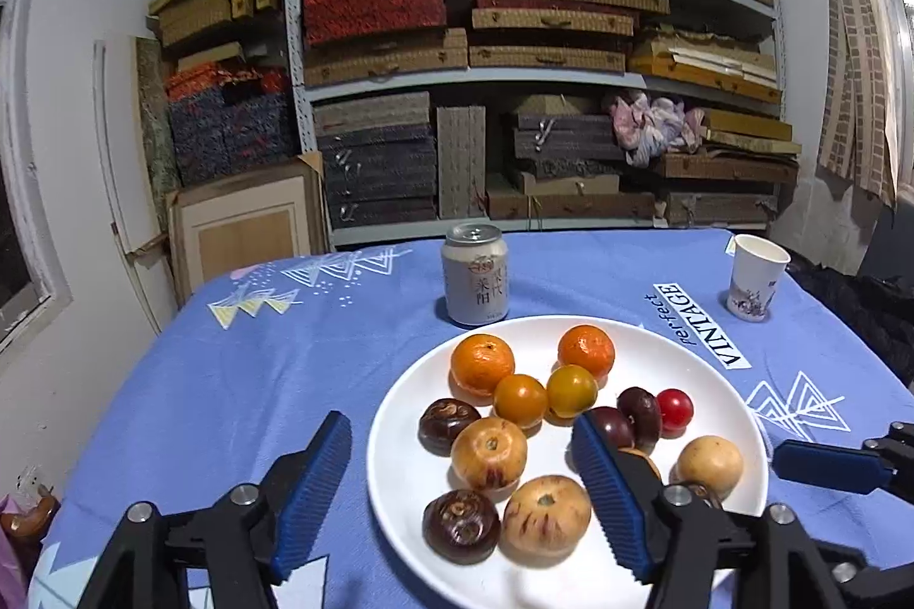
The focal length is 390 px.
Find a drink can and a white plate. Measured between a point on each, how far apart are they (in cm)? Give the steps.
Drink can: at (474, 274), depth ≈ 36.0 cm
White plate: at (402, 473), depth ≈ 22.5 cm
Difference across the image ≈ 14.5 cm
Depth difference = 36.0 - 22.5 = 13.5 cm
Total distance = √(difference across the image² + depth difference²) = √(14.5² + 13.5²) = 19.8 cm
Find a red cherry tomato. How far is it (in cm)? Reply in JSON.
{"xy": [674, 407], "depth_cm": 23.5}
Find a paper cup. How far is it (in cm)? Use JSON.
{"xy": [755, 277], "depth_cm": 33.6}
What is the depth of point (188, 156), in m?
1.17
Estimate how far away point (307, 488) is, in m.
0.08
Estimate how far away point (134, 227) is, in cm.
101.1
